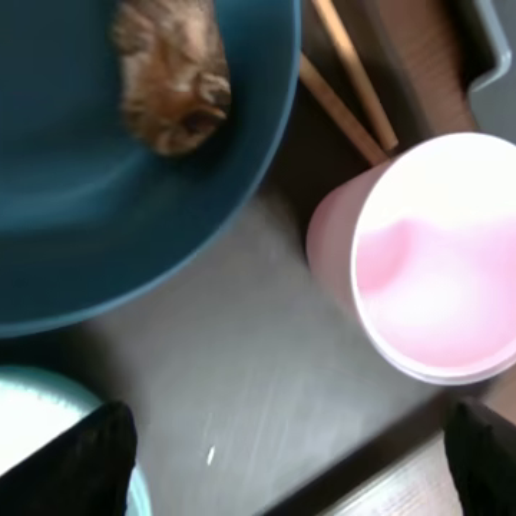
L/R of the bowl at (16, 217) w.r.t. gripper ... Left.
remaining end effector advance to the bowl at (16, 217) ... 102 mm.
